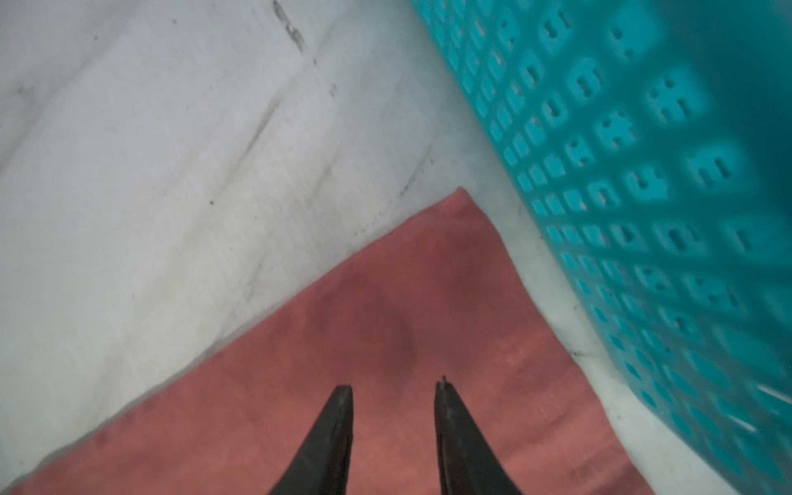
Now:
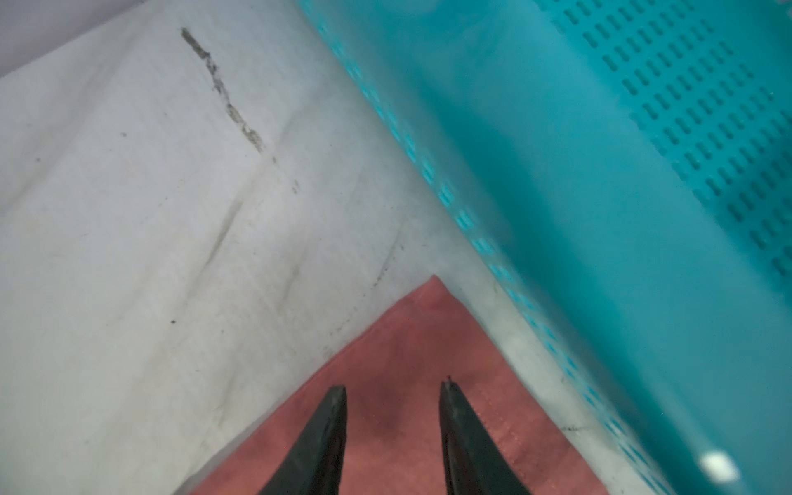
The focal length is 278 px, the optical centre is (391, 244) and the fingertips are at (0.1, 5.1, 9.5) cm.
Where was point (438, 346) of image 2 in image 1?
[456, 255]
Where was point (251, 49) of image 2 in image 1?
out of view
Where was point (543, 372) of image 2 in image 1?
[557, 297]
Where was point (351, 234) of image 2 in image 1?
[383, 142]
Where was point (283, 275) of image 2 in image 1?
[315, 173]
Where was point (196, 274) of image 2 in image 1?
[234, 161]
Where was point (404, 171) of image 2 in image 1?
[442, 86]
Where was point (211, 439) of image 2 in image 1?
[239, 310]
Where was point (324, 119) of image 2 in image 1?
[367, 26]
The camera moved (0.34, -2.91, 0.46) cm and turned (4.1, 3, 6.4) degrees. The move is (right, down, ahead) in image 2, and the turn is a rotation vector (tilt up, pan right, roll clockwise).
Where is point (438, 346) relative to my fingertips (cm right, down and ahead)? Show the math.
In image 1: (456, 255)
Lens distortion: small, but non-square pixels can throw off triangulation
Estimated depth ≈ 11.9 cm
Right of the camera ≈ 2.0 cm
Down from the camera ≈ 4.1 cm
Offset = (right, down, depth) − fingertips = (2.0, 4.1, 11.9) − (0.1, 5.1, 9.5) = (1.9, -1.0, 2.4) cm
Would the fingertips close on that exact spot? no
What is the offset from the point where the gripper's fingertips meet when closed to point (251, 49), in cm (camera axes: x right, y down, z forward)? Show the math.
In image 1: out of view, so can't triangulate
Estimated depth ≈ 13.6 cm
Right of the camera ≈ -6.9 cm
Down from the camera ≈ -8.9 cm
Offset = (right, down, depth) − fingertips = (-6.9, -8.9, 13.6) − (0.1, 5.1, 9.5) = (-7.0, -14.0, 4.1) cm
Would the fingertips close on that exact spot? no
